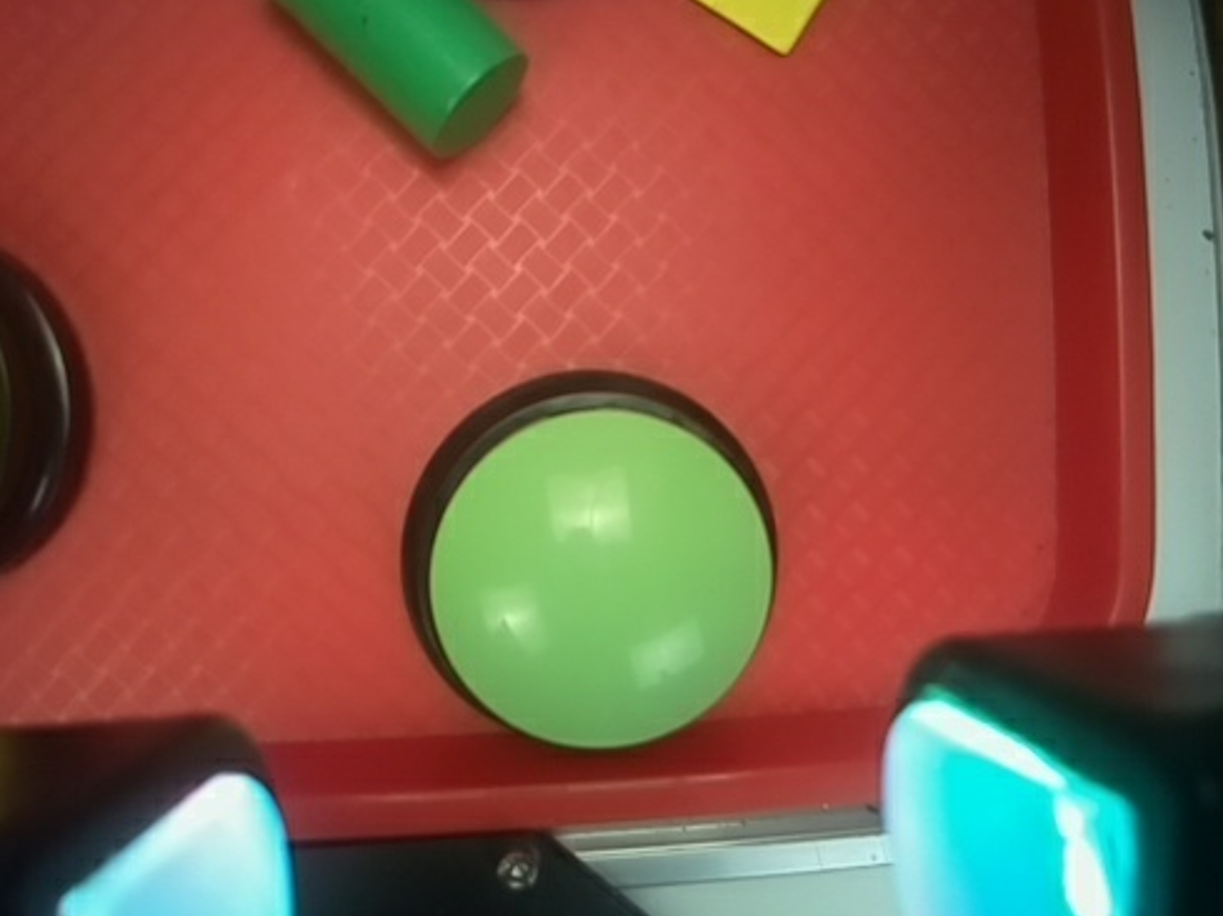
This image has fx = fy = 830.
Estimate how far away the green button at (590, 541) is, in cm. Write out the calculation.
Actual size ~ 8.1 cm
Edge pixels: (590, 371), (590, 749)
Apparent size = 749 - 371 = 378 px
Depth = focal length * actual size / apparent size = 830 * 8.1 / 378 = 17.8 cm
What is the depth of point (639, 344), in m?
0.20
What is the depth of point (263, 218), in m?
0.19
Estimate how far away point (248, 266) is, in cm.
19.3
